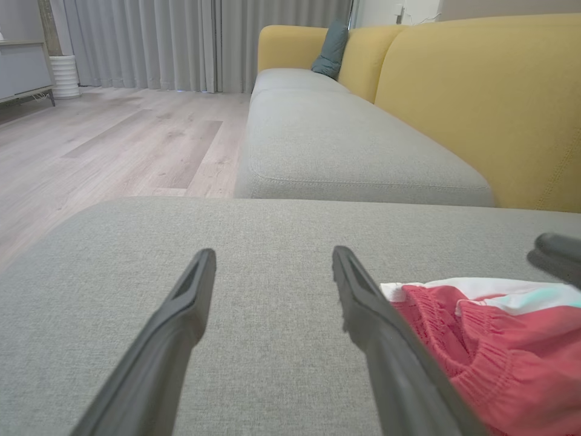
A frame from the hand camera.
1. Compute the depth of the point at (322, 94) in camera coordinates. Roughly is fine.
55 inches
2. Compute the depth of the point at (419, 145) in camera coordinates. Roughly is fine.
31 inches
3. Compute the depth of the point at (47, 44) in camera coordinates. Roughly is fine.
99 inches
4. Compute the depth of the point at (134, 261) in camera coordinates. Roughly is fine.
11 inches
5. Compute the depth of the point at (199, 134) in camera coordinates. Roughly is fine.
77 inches
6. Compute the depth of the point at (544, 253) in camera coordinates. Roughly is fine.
5 inches
